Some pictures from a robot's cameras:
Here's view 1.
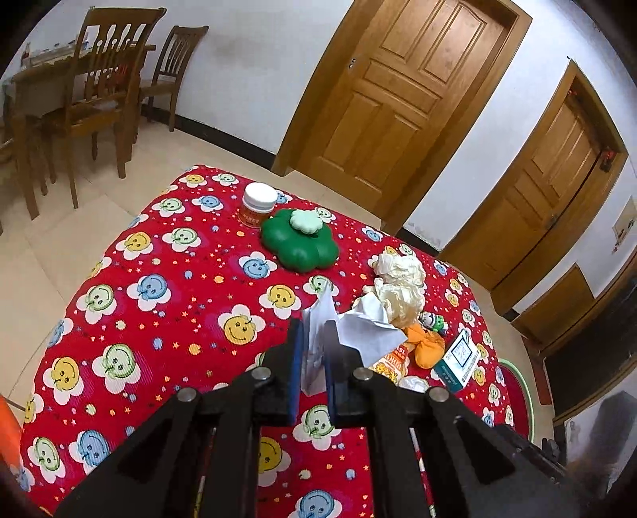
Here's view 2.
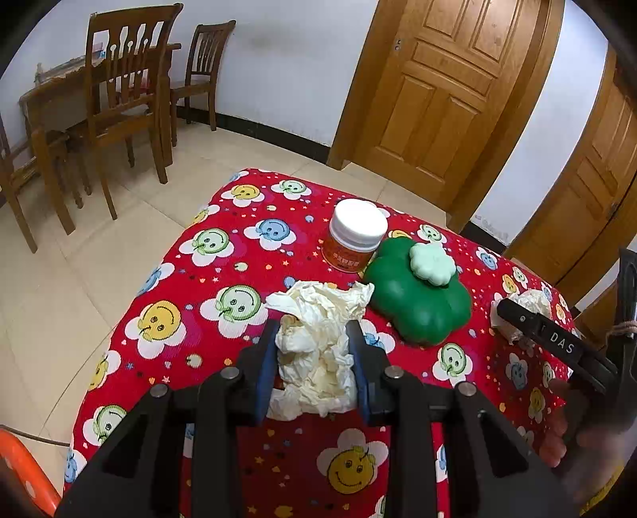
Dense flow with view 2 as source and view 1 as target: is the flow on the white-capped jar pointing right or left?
Left.
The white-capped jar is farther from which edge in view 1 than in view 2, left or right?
Right.
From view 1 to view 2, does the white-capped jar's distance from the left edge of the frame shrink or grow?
Grow.
